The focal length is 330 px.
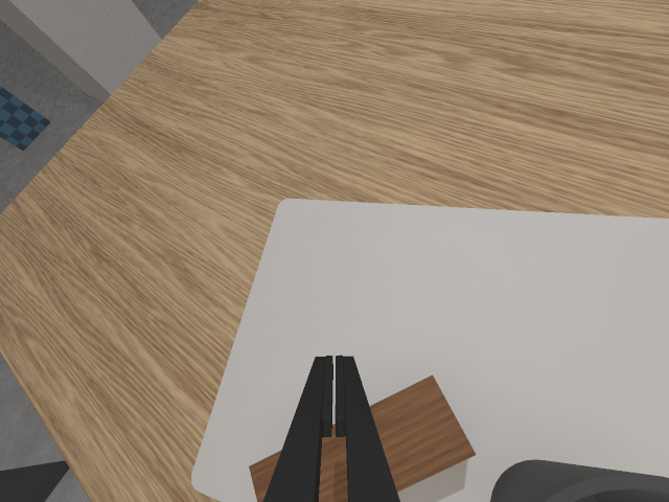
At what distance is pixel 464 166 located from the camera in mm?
254

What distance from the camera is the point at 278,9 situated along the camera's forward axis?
1.349ft

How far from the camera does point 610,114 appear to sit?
238 millimetres

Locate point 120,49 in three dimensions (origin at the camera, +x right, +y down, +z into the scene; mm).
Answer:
(-958, -901, 1501)

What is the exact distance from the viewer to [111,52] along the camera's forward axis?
1.48 m

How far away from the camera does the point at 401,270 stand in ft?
0.77

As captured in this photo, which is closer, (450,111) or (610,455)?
(610,455)

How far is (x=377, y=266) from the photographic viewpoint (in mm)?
240

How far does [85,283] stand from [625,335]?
421mm

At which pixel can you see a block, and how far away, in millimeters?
[405,437], 159 millimeters

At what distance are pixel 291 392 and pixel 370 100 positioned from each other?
0.837ft

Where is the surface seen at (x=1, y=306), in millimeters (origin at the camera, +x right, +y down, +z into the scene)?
(-339, 57, 341)

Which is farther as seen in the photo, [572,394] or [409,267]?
[409,267]

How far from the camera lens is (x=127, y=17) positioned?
1468 mm

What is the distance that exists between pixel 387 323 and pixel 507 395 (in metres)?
0.08

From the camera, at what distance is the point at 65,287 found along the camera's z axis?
12.83 inches

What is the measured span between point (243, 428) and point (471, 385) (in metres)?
0.15
